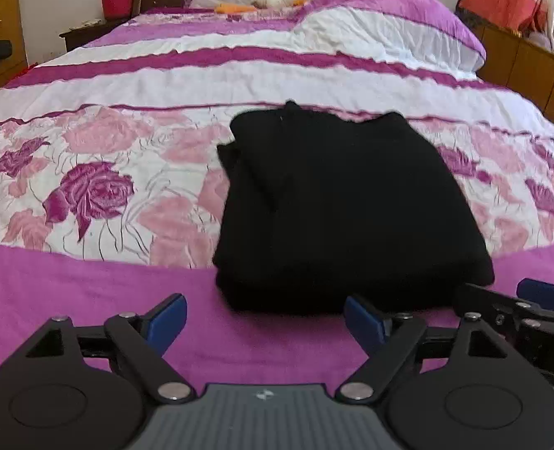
How far apart, point to point, are the wide bed at <59, 70> and pixel <60, 263>? Tell me briefly.
Straight line: 73.6cm.
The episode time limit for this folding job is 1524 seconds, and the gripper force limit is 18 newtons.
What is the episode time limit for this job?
The episode time limit is 1524 seconds.
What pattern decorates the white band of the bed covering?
Flowers with leafy stems
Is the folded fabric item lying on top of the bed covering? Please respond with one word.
Yes
Need the farther of the bedspread at <109, 198> and the wide bed at <59, 70> from the camera. Answer in a sentence.
It would be the wide bed.
Find which of pixel <227, 136> and the black garment at <349, 215> lies farther from the camera. Answer in a sentence.
The more distant is pixel <227, 136>.
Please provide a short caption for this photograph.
A folded black cloth item lies on a floral bedspread in front of a black gripper.
